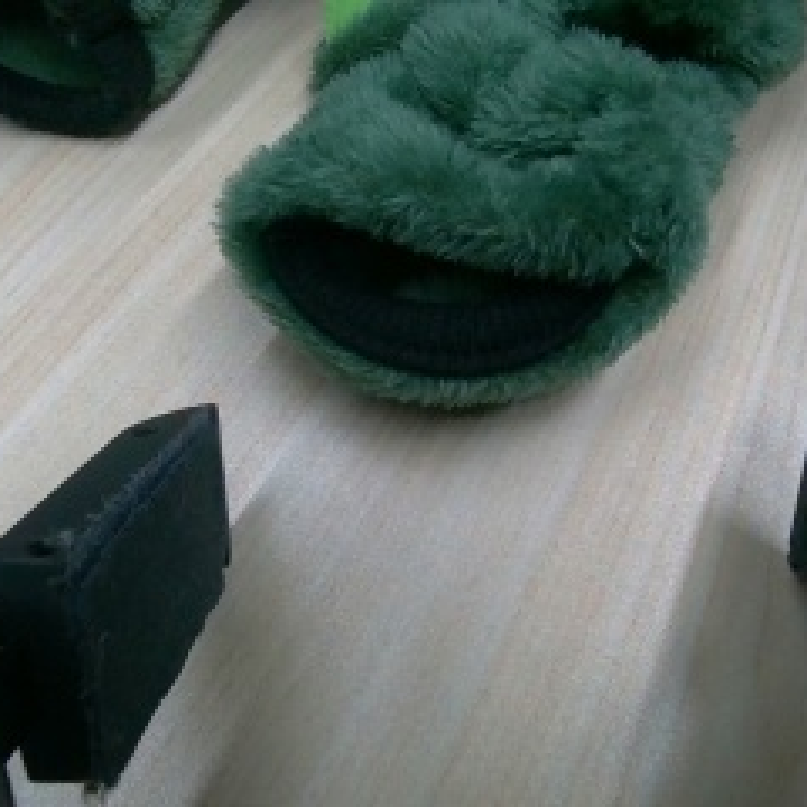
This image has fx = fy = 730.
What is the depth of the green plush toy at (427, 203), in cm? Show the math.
True size ≈ 6.6 cm
Endpoints: (223, 203), (707, 203)
Size in pixels = 707 - 223 = 484 px
Distance from the camera = focal length * true size / size in pixels = 730 * 6.6 / 484 = 10.0 cm
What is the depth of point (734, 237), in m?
0.131
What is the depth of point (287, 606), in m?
0.100
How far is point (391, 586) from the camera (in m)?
0.101
